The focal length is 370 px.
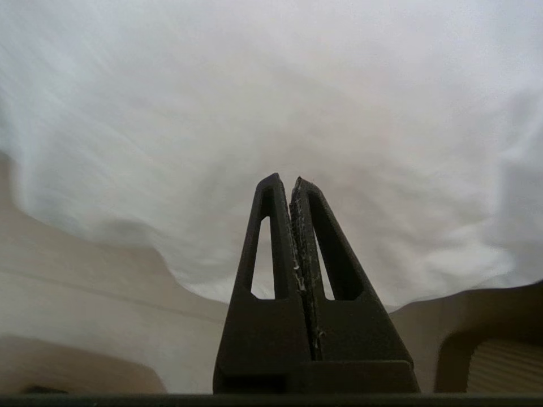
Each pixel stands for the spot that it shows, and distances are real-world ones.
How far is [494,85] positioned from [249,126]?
10.7 centimetres

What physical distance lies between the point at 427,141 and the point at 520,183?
0.058m

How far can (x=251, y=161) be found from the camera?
178 millimetres

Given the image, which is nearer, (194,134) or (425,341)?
(194,134)

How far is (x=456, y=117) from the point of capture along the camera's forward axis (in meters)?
0.166

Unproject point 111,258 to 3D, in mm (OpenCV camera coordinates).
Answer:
(-286, 98, 646)

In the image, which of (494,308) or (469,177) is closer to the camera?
(469,177)

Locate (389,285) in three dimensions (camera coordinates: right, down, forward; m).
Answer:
(0.080, 0.056, 0.250)

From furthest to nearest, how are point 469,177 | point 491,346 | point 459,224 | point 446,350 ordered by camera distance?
point 446,350
point 491,346
point 459,224
point 469,177

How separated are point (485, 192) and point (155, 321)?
0.588 m

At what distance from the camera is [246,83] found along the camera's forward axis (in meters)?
0.157

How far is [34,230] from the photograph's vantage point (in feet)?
2.095

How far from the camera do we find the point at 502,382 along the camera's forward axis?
538 mm

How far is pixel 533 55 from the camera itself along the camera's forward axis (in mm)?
154

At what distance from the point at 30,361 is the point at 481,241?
715 millimetres

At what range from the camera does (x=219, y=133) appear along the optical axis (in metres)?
0.170

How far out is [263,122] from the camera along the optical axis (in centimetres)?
16.6

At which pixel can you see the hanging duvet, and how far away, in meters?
(263, 84), 0.157 meters
